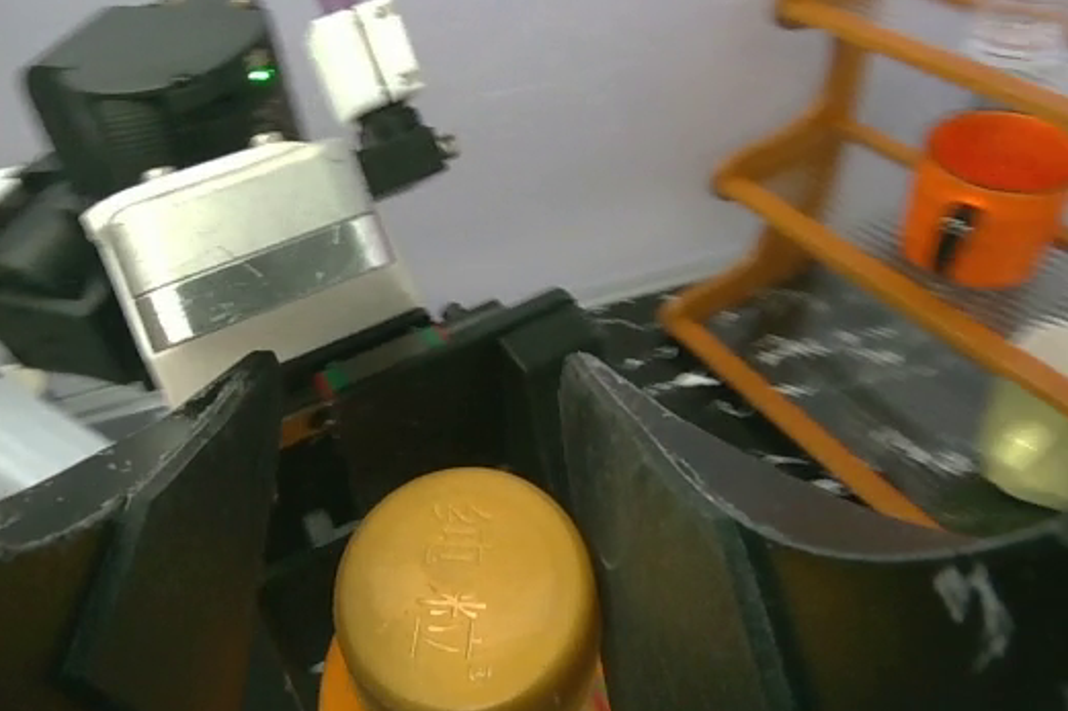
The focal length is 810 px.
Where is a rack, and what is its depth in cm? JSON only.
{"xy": [779, 177], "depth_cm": 65.7}
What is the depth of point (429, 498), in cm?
12.1
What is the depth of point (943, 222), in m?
0.477
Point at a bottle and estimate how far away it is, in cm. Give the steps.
Location: (466, 646)
Edge pixels: (335, 609), (597, 609)
Size in the image = 597 − 335 = 262 px
Physical size ≈ 3.6 cm
Distance = focal length × physical size ÷ size in the image = 810 × 3.6 ÷ 262 = 11.1 cm
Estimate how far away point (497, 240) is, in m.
0.776
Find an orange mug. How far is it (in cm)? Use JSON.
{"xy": [991, 191], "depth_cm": 46.4}
